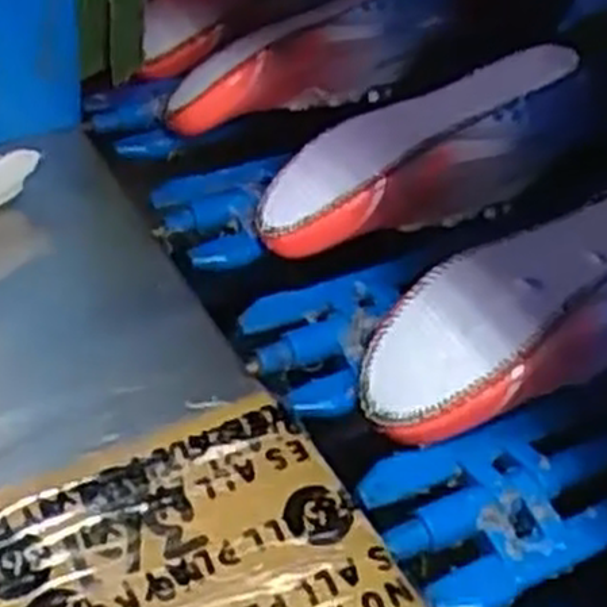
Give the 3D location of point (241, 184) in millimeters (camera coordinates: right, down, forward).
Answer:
(-45, -87, 742)

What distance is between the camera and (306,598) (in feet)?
1.616

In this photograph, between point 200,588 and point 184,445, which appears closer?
point 200,588

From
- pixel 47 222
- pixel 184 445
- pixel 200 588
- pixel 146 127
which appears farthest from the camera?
pixel 146 127

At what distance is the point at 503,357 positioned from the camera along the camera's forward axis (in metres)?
0.591

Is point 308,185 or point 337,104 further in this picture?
point 337,104

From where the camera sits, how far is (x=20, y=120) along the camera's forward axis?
0.807m

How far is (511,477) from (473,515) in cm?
3.9

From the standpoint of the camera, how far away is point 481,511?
0.568 m

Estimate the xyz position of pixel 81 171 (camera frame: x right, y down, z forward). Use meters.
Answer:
(-0.152, -0.091, 0.688)

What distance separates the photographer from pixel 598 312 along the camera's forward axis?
0.605m

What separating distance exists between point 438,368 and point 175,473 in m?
0.167

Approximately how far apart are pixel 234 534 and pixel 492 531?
144 mm

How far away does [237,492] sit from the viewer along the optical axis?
52.9 cm

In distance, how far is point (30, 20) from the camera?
2.482ft

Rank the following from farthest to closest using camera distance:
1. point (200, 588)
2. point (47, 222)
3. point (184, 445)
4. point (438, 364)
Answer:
point (47, 222) > point (438, 364) > point (184, 445) > point (200, 588)

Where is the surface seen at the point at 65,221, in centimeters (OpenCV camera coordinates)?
(-15.8, -5.5, 67.1)

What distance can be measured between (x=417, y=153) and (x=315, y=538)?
0.949 feet

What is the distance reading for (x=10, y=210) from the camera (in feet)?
2.176

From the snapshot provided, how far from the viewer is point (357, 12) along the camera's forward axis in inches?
31.08

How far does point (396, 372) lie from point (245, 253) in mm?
154

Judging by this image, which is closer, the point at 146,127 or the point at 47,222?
the point at 47,222
